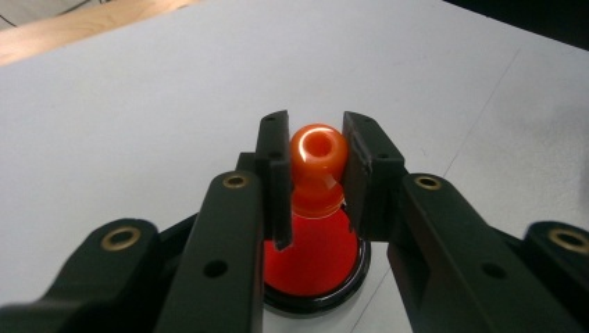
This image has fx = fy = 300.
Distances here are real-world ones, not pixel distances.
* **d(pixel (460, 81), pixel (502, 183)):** 5 inches
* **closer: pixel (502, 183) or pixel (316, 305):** Pixel (316, 305)
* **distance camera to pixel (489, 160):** 8 inches
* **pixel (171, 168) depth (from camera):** 7 inches
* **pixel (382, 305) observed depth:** 6 inches
